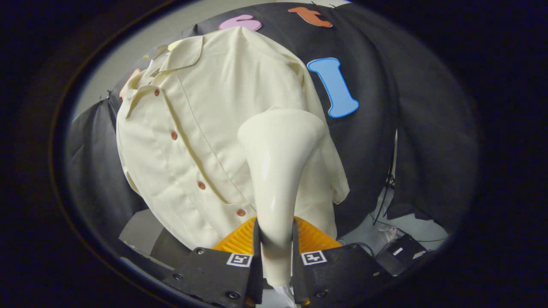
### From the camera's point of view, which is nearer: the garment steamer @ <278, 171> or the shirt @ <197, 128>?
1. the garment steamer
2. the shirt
1.

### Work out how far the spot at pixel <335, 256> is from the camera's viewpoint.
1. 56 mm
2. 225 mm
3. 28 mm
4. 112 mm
1.

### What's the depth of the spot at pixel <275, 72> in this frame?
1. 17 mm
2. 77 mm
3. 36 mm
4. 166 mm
4.

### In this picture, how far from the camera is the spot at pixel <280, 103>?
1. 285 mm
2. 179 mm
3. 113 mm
2.

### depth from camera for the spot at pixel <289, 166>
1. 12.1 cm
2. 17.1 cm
1.

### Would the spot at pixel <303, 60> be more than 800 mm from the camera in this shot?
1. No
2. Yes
1.

